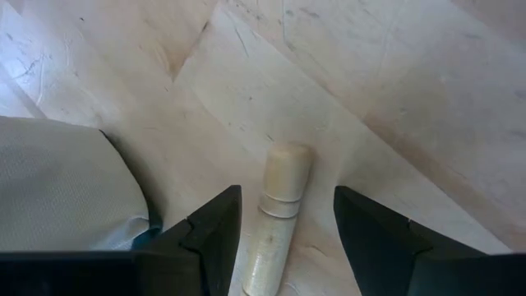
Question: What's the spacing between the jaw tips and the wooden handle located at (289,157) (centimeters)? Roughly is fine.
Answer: Roughly 2 centimeters.

